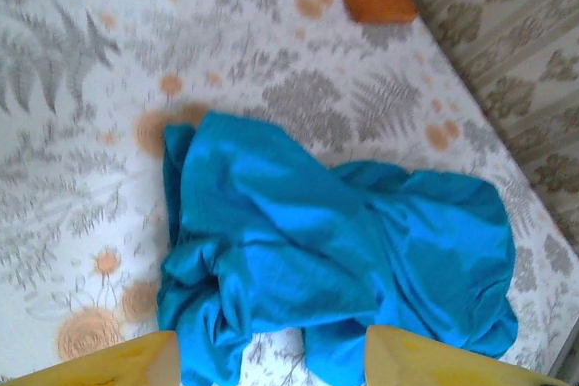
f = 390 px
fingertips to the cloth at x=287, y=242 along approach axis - 19.4 cm.
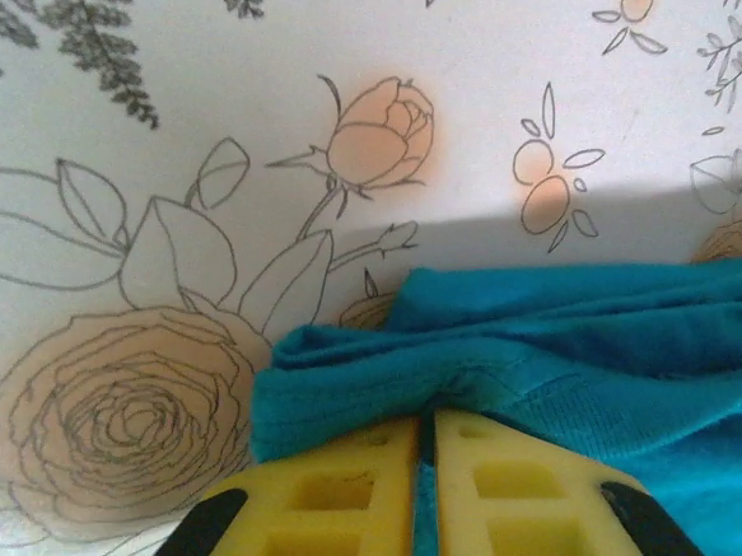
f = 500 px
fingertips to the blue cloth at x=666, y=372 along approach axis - 1.7 cm.
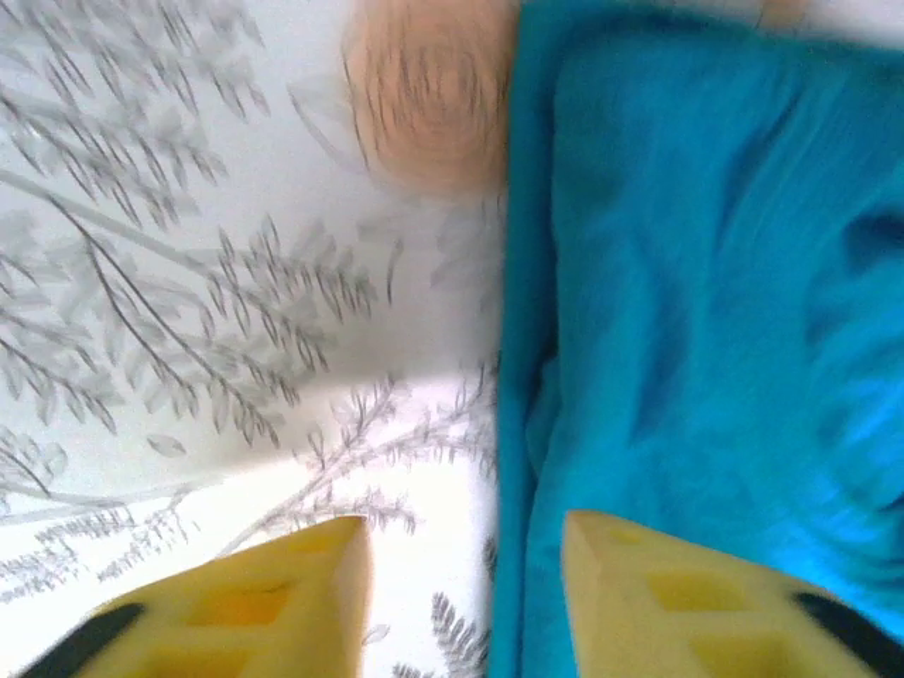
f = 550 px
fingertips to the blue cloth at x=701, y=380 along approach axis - 3.3 cm.
